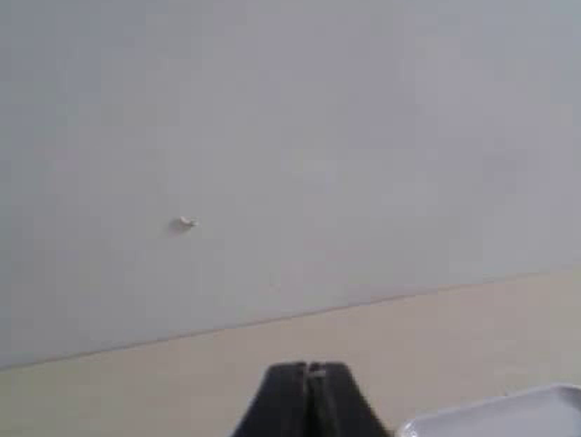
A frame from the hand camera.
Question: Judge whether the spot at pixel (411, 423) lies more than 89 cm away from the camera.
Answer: No

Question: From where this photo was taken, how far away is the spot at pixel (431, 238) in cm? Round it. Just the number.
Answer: 76

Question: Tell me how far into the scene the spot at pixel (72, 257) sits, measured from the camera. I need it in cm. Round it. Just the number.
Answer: 64

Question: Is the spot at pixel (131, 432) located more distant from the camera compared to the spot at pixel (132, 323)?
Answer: No

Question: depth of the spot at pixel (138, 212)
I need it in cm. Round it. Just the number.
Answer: 64

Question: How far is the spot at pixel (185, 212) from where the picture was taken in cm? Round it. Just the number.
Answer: 66

